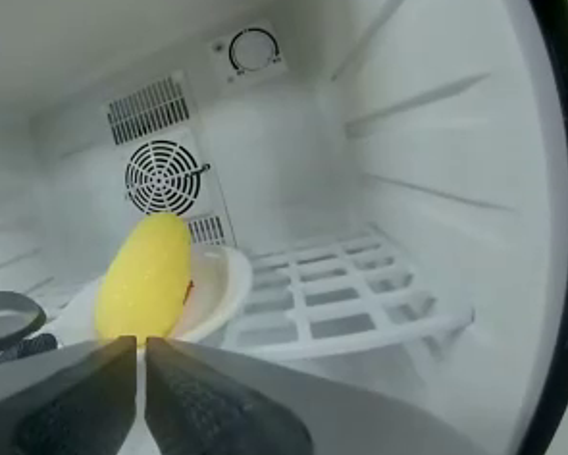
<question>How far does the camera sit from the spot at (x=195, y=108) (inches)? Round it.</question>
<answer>10 inches</answer>
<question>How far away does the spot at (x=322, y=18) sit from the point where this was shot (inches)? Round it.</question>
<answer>7 inches</answer>
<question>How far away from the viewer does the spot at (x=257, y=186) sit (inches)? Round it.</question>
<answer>11 inches</answer>
